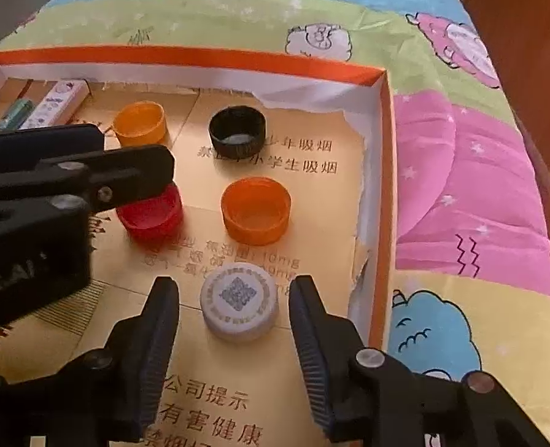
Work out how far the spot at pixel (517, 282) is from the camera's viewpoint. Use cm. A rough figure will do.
about 16 cm
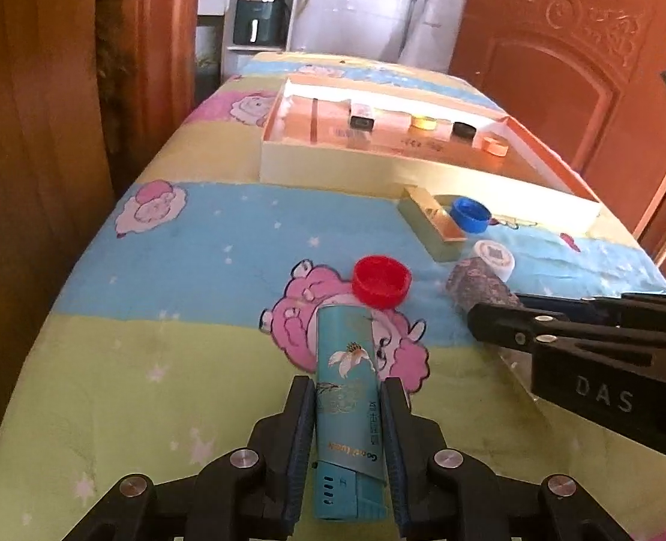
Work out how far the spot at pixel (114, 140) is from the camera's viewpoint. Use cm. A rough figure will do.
about 24 cm
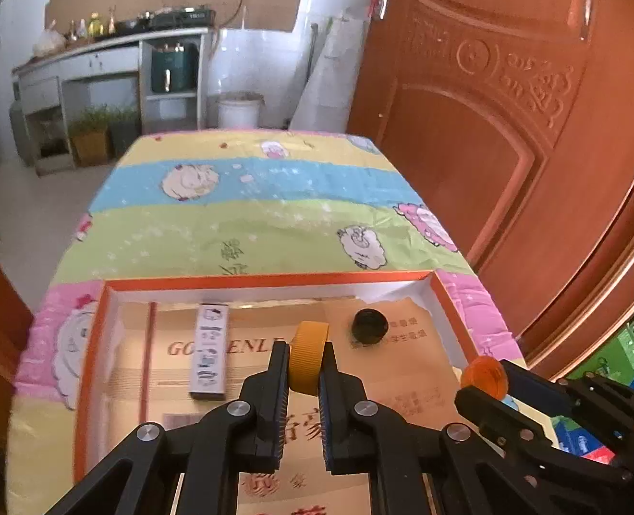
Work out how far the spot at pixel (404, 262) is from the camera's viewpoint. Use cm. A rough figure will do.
about 33 cm
